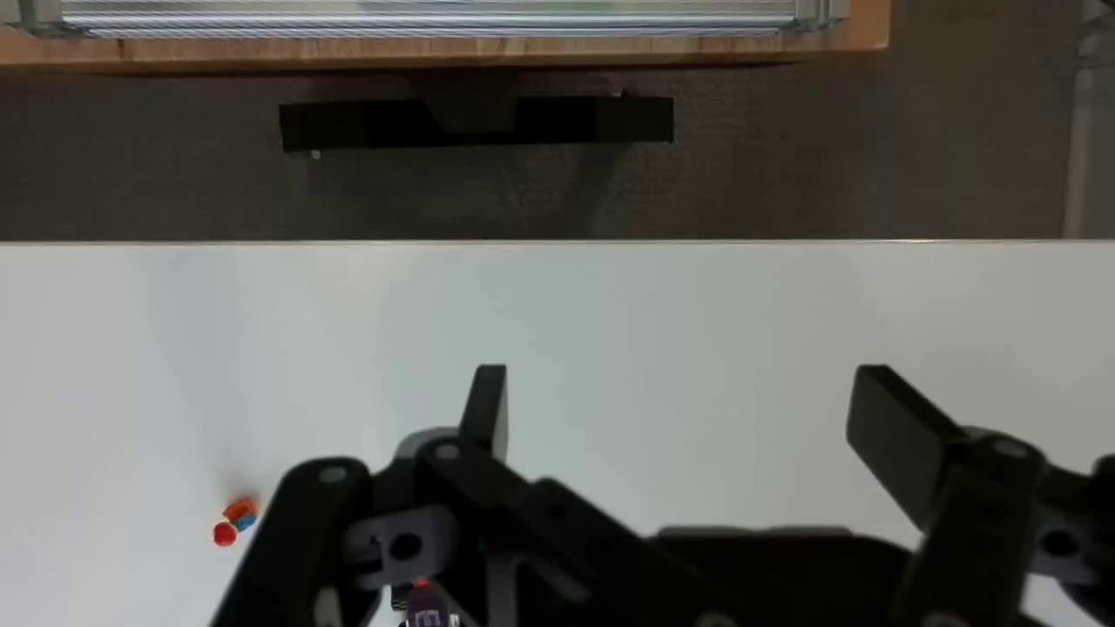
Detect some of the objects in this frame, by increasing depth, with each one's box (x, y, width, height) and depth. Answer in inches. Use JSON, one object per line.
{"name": "red plastic piece", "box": [213, 522, 24, 25], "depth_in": 15.1}
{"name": "wooden board", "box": [0, 0, 890, 74], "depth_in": 17.3}
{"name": "black bracket", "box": [280, 97, 393, 55], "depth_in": 40.6}

